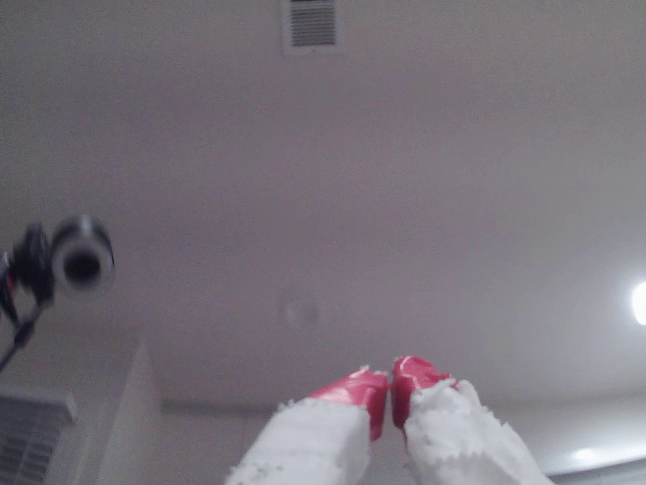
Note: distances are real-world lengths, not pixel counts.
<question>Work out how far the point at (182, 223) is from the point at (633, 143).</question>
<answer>Roughly 1.50 m.</answer>
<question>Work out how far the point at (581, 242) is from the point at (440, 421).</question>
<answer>Roughly 1.97 m.</answer>
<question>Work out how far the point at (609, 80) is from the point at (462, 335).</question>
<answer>Roughly 1.05 m.</answer>
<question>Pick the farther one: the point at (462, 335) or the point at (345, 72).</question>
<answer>It's the point at (462, 335).</answer>
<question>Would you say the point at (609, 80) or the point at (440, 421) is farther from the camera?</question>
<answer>the point at (609, 80)</answer>
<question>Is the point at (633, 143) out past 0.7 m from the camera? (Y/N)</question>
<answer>Y.</answer>
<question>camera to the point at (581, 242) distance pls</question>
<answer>That's 1.86 m.</answer>
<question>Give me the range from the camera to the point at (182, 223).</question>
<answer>1.91 m, roughly.</answer>
